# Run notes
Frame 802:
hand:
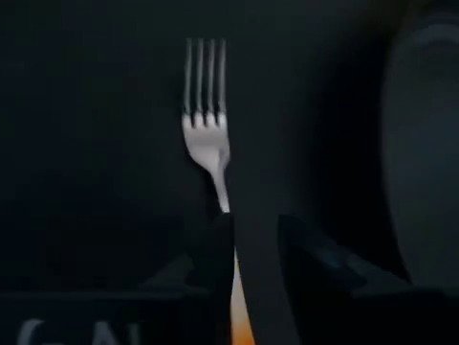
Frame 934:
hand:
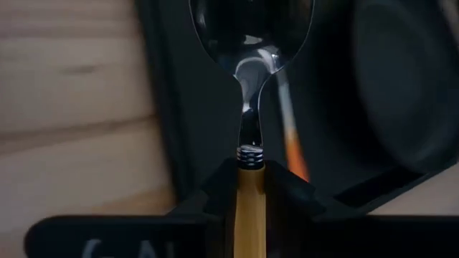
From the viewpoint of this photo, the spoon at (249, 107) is ten centimetres away.
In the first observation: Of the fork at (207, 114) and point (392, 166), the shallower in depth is the fork at (207, 114).
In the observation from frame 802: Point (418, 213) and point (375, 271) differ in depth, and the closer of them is point (375, 271).
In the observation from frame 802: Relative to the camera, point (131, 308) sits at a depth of three centimetres.
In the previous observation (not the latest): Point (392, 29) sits twenty centimetres from the camera.
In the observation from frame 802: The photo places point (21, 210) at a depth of eleven centimetres.
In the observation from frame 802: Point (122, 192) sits thirteen centimetres from the camera.
